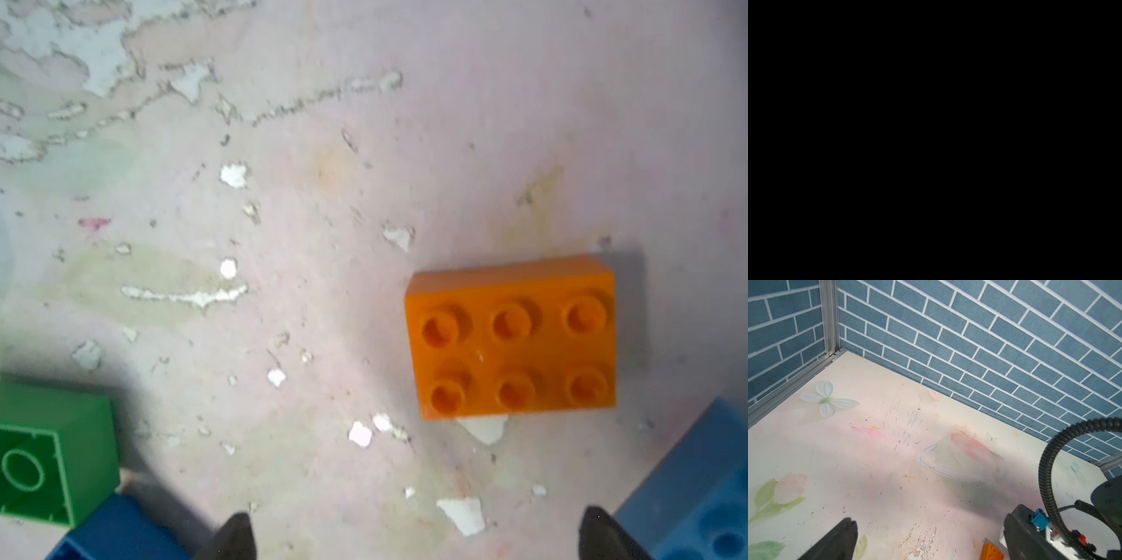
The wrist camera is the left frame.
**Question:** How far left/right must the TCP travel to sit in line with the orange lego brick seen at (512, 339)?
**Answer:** Right by 2.4 centimeters

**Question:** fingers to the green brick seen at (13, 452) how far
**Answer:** 12.2 centimeters

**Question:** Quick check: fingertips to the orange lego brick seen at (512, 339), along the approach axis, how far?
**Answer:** 2.2 centimeters

